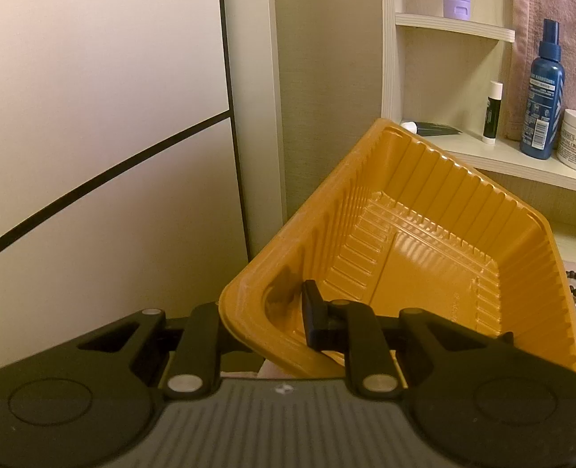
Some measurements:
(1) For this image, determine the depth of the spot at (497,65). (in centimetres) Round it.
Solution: 29 centimetres
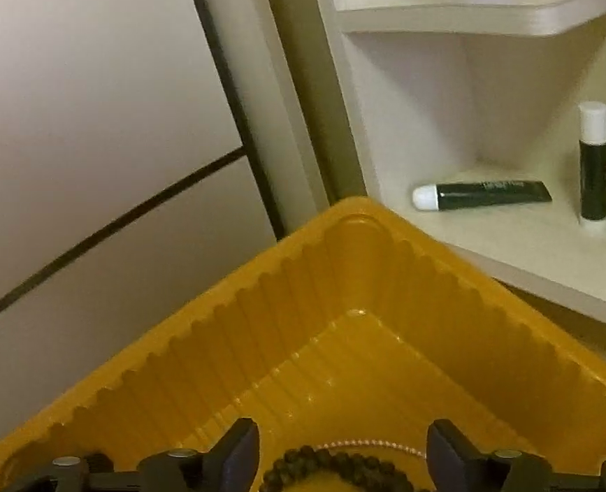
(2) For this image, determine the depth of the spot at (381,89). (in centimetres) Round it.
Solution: 28 centimetres
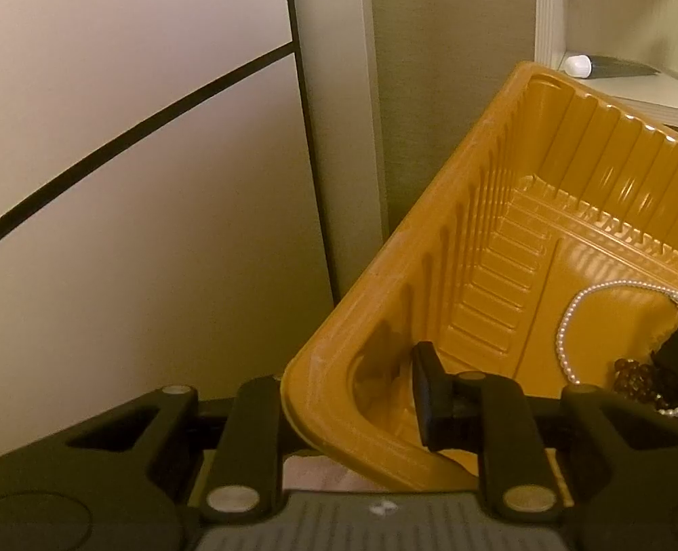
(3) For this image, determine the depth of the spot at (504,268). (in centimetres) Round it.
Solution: 23 centimetres
